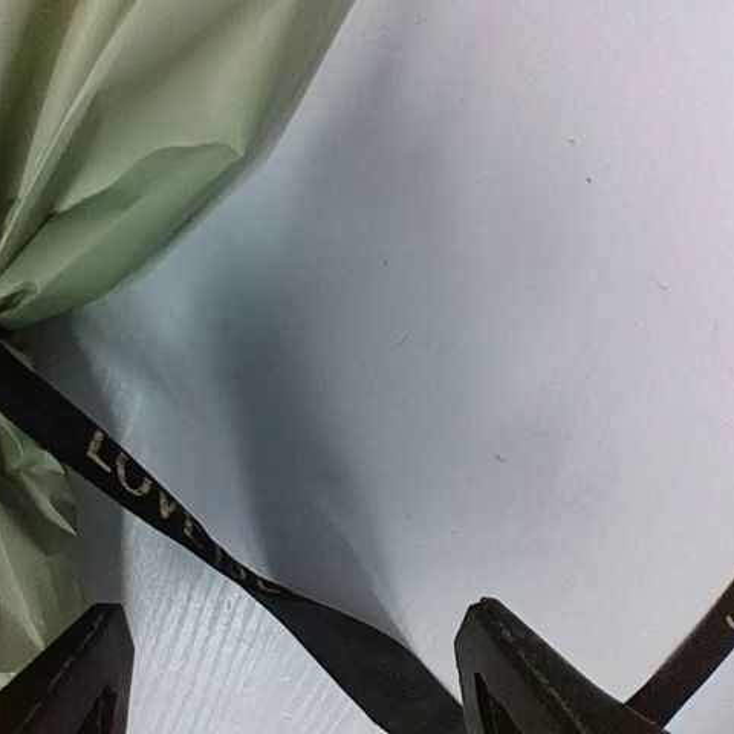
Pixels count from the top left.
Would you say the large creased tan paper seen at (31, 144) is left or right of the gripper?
Going by the photo, left.
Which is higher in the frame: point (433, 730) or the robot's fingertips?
In the frame, the robot's fingertips appear higher than point (433, 730).
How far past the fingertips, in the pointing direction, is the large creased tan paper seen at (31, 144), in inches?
1.7 in.
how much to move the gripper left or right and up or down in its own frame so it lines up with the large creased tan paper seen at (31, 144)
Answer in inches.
Move the gripper 2.2 in left and 3.4 in up.
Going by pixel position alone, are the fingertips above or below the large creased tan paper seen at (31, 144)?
The fingertips appear below the large creased tan paper seen at (31, 144) in the frame.
